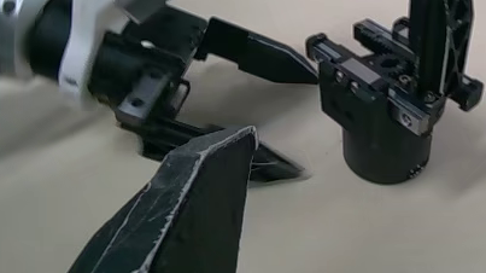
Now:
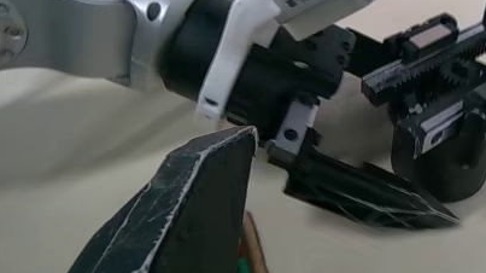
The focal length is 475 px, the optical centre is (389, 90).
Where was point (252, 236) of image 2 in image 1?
hidden
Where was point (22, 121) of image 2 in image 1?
out of view
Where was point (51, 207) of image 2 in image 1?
out of view
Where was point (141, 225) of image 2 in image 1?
on the gripper
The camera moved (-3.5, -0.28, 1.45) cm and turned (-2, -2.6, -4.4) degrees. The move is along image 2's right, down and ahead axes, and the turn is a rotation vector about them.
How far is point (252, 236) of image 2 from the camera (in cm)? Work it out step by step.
Match in image 1: hidden, so can't triangulate
Depth by eye ≈ 18.5 cm
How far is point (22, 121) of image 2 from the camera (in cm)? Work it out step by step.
Match in image 1: out of view, so can't triangulate
Depth by eye ≈ 23.0 cm
